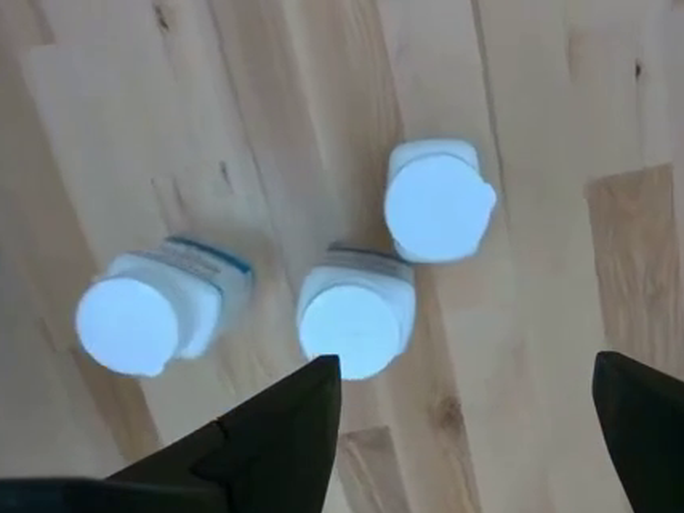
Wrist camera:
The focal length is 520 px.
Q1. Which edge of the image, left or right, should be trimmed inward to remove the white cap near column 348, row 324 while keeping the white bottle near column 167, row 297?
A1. right

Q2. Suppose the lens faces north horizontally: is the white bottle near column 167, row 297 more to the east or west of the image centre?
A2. west

